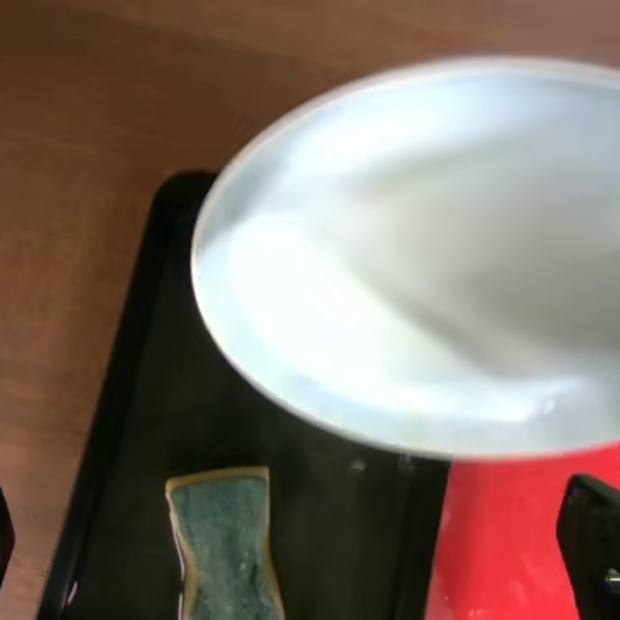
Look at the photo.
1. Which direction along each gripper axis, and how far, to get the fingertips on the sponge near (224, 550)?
It's 3.4 centimetres left, 16.6 centimetres down and 13.4 centimetres forward in the gripper's frame.
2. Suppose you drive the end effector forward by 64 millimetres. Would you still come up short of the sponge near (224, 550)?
Yes.
